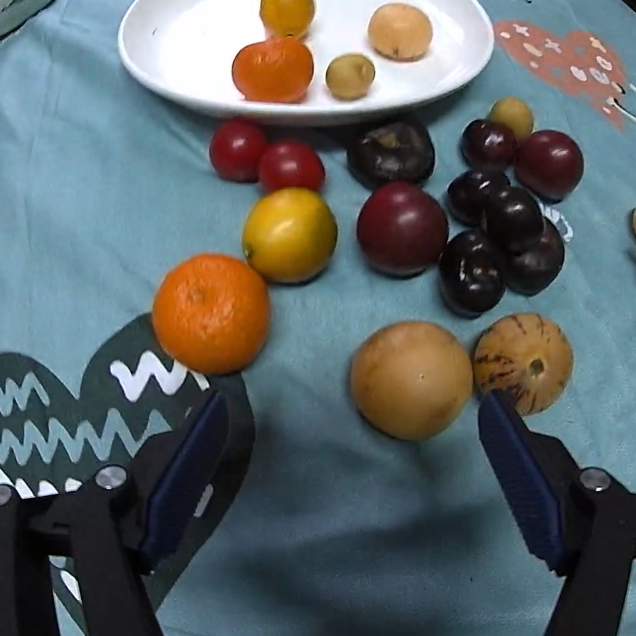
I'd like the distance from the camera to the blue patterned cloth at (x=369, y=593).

128 millimeters

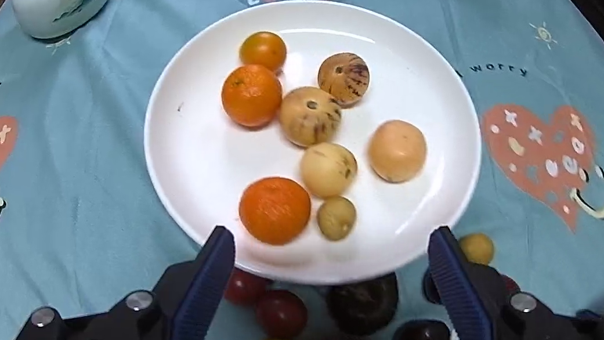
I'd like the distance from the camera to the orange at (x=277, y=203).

207 millimeters

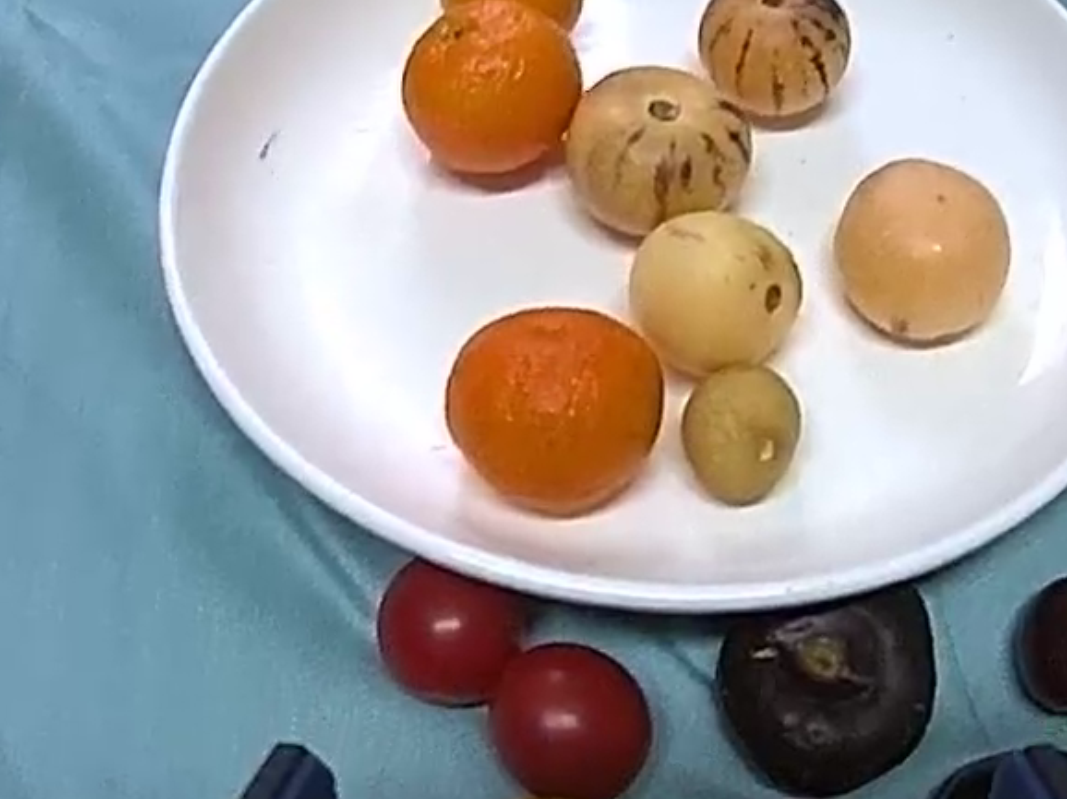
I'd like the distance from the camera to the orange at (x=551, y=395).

221 millimeters

